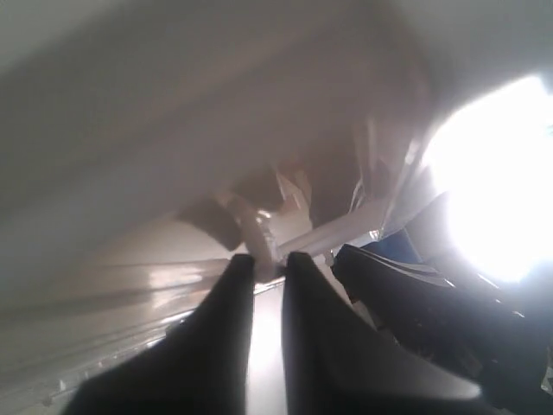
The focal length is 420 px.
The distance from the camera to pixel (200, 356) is 66 mm.
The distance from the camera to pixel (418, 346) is 282 mm.
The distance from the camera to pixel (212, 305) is 86 mm.
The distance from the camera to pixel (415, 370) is 63 mm.
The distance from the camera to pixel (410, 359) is 68 mm.
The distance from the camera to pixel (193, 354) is 66 mm.
